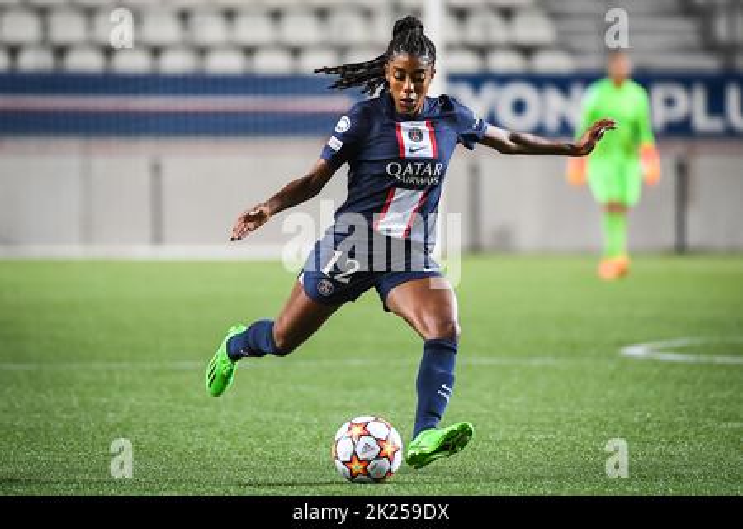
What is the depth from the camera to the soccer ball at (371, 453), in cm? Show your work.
Edges: (331, 448), (403, 448)
True span across the line of sight ≈ 28.6 cm
Span in pixels = 403 - 331 = 72 px
Focal length ≈ 3180 px
Distance from the camera = focal length · true span / span in pixels = 3180 · 28.6 / 72 = 1263.2 cm
